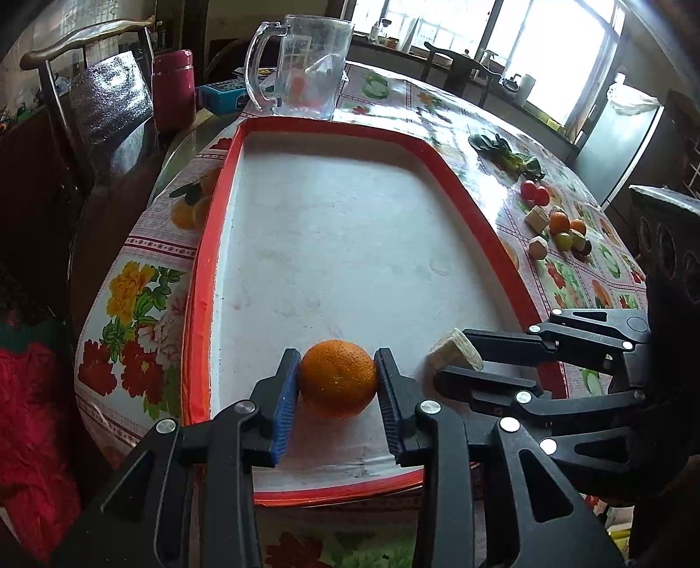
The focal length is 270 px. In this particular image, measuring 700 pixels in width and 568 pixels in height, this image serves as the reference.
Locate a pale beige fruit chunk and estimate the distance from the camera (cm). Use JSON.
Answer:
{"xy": [455, 349], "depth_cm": 12.7}

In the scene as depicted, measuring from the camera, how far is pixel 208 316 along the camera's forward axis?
0.121 meters

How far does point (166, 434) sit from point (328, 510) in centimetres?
8.3

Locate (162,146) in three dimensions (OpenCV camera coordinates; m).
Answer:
(-0.248, -0.200, 0.286)

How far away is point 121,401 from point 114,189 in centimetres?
25.6

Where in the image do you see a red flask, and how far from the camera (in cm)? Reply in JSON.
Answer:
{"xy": [173, 89], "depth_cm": 25.6}

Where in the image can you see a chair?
(101, 101)

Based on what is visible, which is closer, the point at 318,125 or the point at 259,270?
the point at 259,270

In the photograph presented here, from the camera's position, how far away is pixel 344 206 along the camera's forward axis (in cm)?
20.9

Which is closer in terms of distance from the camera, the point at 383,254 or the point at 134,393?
the point at 134,393

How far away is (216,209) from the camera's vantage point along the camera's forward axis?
0.497ft

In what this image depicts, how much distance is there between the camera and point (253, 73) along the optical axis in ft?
0.663

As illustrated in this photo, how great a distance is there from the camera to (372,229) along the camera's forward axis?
0.658ft

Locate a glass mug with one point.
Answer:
(306,65)

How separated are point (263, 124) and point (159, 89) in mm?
219

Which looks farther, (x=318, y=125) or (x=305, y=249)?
(x=318, y=125)

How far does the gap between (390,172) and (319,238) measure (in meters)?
0.130

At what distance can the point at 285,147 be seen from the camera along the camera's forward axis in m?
0.243

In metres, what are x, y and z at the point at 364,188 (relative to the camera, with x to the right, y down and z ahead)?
(0.025, -0.089, 0.230)

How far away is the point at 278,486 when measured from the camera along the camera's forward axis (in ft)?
0.306

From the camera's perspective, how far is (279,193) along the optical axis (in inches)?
8.04
